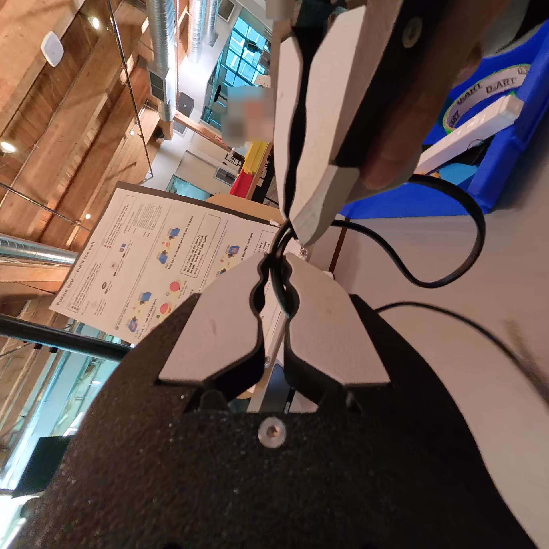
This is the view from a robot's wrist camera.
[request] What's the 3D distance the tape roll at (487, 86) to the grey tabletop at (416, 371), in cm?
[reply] 42.3cm
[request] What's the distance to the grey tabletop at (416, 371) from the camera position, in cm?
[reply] 6.5cm
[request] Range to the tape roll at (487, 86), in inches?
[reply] 11.6in
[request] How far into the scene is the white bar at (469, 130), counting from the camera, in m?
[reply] 0.243m
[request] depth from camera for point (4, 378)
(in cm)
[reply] 472.2cm
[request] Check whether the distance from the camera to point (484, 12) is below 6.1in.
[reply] Yes
